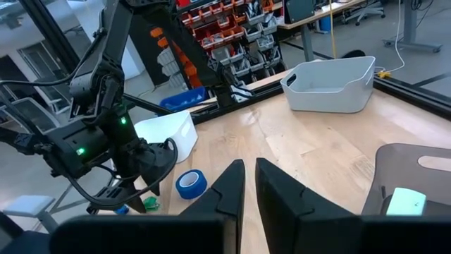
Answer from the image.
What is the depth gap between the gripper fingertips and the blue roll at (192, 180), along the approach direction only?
It's 12 in.
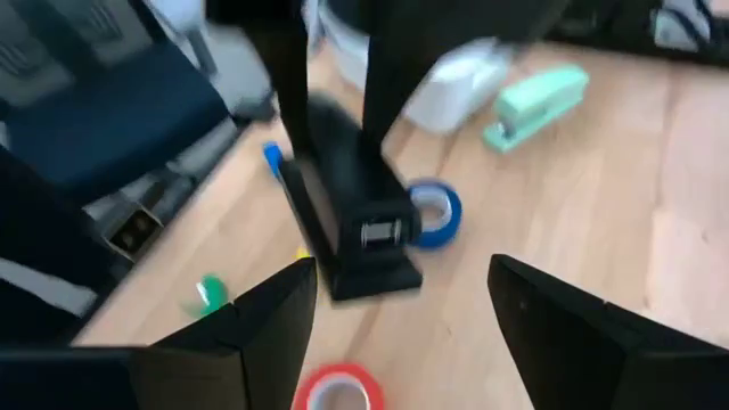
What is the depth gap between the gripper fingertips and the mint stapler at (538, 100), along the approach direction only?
It's 10 in.
